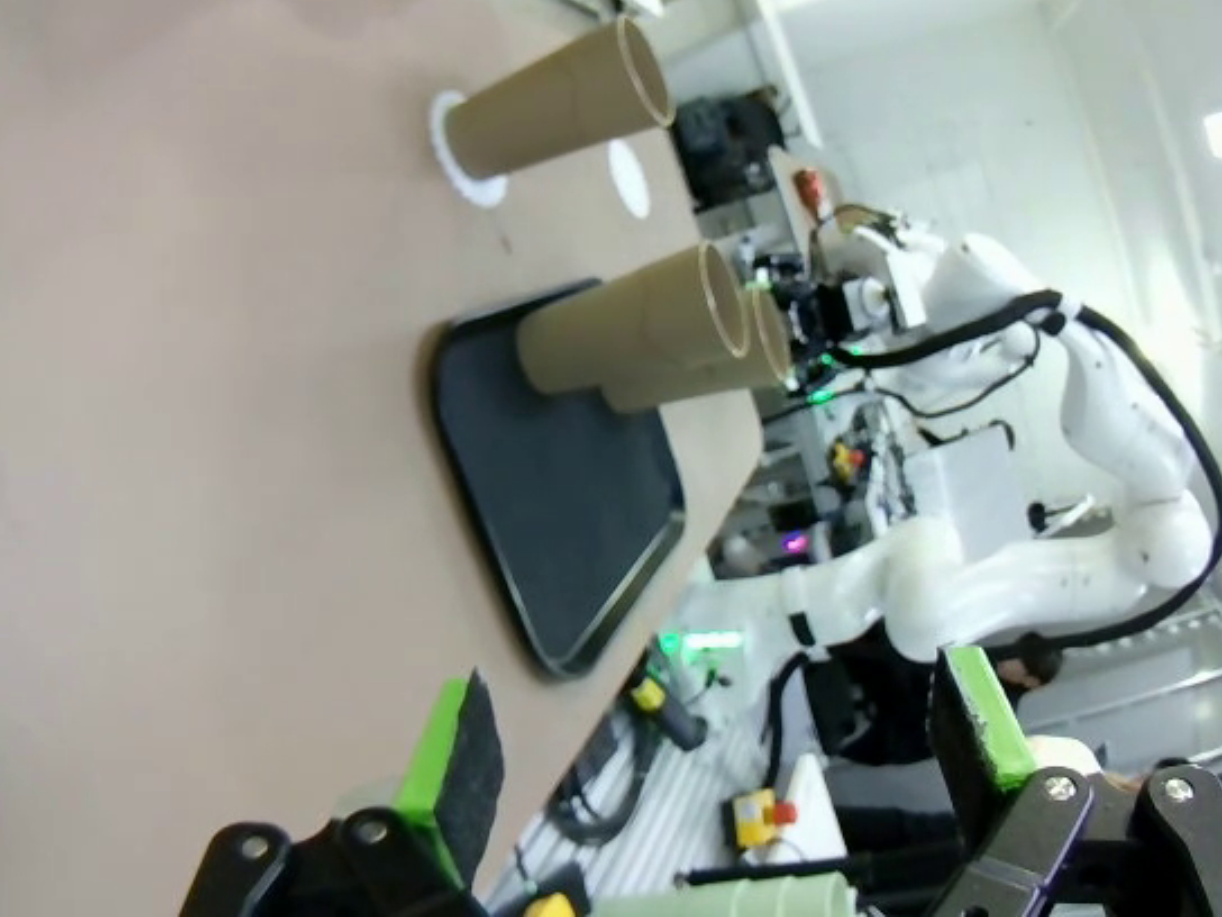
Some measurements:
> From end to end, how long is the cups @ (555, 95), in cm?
close to 17.0 cm
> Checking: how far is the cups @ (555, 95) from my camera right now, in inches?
21.6 in.
